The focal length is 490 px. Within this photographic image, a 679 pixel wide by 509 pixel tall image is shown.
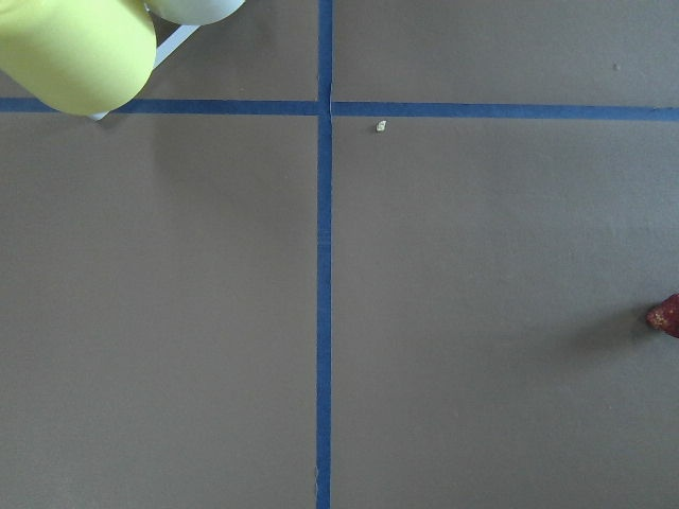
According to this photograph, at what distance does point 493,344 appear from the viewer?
347 millimetres

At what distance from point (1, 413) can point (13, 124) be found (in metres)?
0.20

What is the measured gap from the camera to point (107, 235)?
13.31 inches

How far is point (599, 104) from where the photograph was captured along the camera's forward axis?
347 millimetres

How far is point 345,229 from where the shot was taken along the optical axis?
343mm

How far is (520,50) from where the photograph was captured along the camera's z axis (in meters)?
0.34

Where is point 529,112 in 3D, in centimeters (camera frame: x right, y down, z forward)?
(13.3, -10.1, 34.6)

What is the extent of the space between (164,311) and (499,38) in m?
0.30

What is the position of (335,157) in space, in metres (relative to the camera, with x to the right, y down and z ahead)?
(-0.003, -0.069, 0.342)

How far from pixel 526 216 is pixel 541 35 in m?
0.13

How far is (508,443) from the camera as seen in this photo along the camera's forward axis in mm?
348

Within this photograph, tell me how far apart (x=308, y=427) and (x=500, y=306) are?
6.25 inches

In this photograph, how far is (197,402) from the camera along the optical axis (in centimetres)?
34.1

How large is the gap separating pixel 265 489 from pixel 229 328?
0.12 m

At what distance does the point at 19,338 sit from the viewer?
0.34 meters

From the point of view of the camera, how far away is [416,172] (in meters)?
0.34

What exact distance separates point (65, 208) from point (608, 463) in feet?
1.38

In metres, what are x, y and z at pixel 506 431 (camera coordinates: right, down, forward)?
(0.117, 0.122, 0.348)
